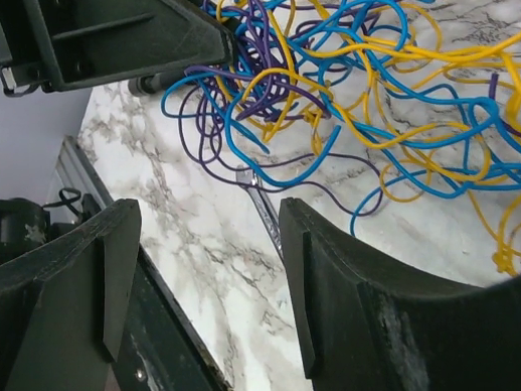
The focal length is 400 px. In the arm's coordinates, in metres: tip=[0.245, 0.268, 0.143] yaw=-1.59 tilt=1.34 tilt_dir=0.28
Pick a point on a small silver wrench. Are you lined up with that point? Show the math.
Small silver wrench: at (245, 177)
Where the gripper would land, going straight down: (387, 233)
Gap right in the picture ~ -0.115 m
Gap up in the picture ~ 0.058 m
Picture right, in the arm's axes = (cos(yaw), sin(yaw)) = (cos(-1.59), sin(-1.59)) = (-0.019, -1.000)
Picture up, in the arm's axes = (-sin(yaw), cos(yaw)) = (1.000, -0.019)
Move = gap right * picture right + gap up * picture up = -0.115 * (-0.019, -1.000) + 0.058 * (1.000, -0.019) = (0.060, 0.114) m
Goal = tip + move = (0.245, 0.268) + (0.060, 0.114) = (0.305, 0.382) m
Distance to move = sqrt(0.060**2 + 0.114**2) = 0.129 m
Lined up (within 0.02 m)? 0.129 >= 0.02, so no
